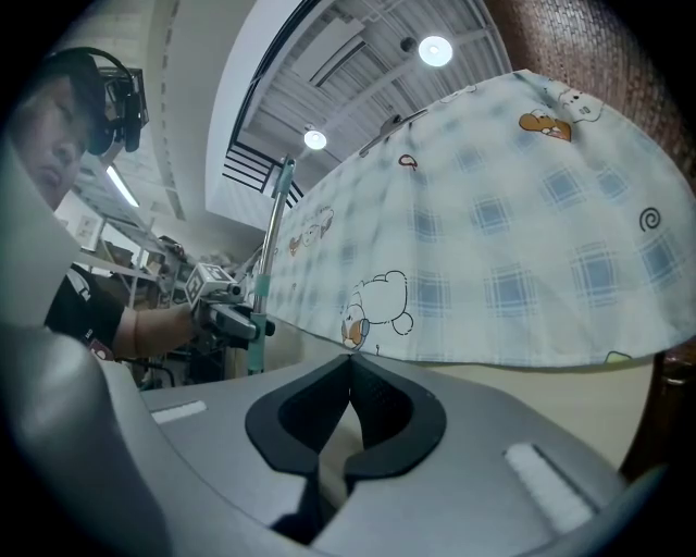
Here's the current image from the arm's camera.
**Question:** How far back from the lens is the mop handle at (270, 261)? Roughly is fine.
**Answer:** Approximately 26 cm.

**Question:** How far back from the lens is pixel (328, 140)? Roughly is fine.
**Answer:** Approximately 300 cm.

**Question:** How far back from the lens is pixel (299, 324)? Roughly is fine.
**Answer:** Approximately 34 cm.

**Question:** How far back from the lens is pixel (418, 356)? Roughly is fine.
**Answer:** Approximately 14 cm.

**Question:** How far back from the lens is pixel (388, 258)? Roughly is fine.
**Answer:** Approximately 19 cm.

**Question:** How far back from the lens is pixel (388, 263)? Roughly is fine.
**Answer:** Approximately 18 cm.

